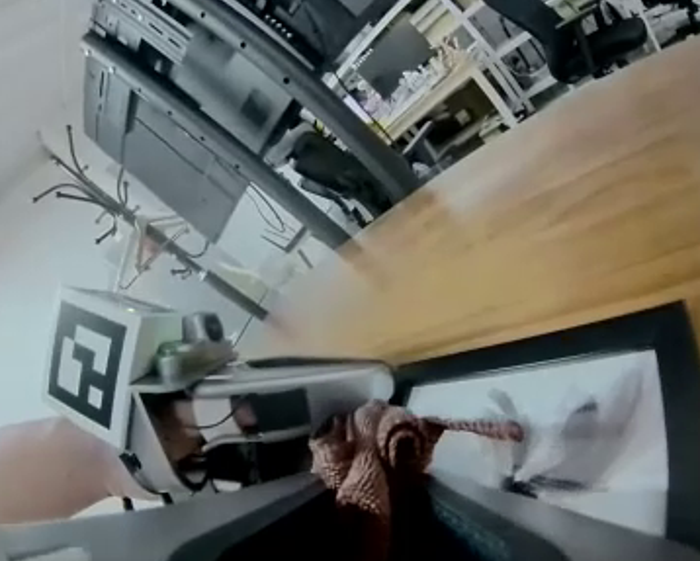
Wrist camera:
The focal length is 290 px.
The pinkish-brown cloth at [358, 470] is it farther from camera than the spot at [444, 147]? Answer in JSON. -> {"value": false}
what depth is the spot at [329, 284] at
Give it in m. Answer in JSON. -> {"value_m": 0.505}
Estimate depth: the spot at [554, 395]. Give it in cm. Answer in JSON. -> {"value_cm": 9.5}
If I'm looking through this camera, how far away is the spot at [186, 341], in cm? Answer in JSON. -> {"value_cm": 17.1}
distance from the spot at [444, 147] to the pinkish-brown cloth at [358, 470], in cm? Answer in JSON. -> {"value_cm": 328.6}
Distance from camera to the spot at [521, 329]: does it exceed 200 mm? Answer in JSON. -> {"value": false}
